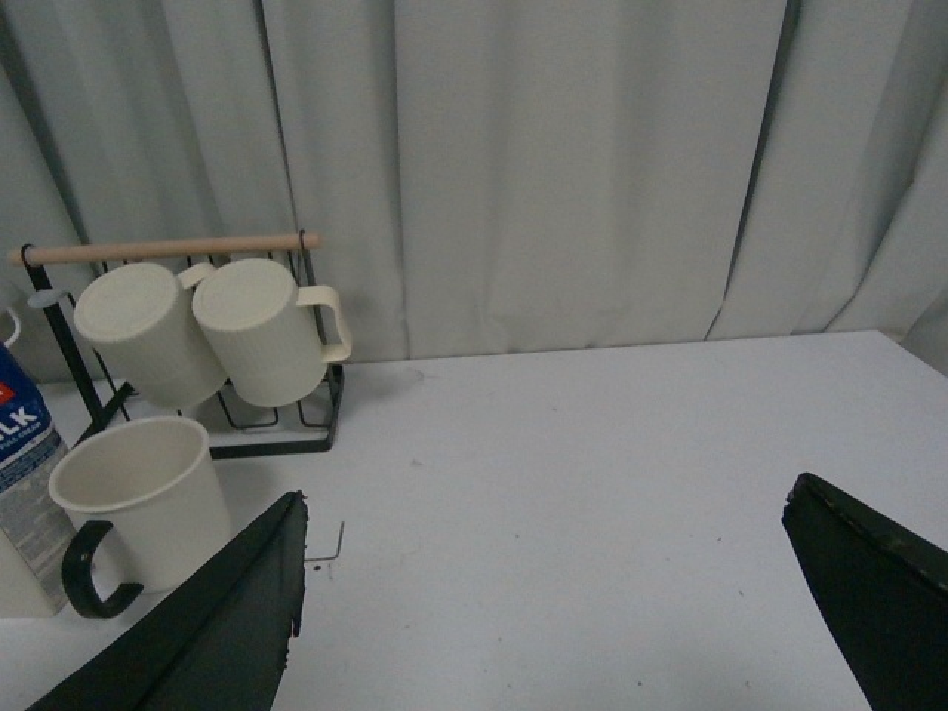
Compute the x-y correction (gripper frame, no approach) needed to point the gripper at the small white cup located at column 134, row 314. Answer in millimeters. Left 255 mm, then down 112 mm.
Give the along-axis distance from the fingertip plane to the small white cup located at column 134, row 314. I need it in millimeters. 307 mm.
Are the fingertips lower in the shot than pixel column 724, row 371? Yes.
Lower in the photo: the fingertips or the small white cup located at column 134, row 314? The fingertips.
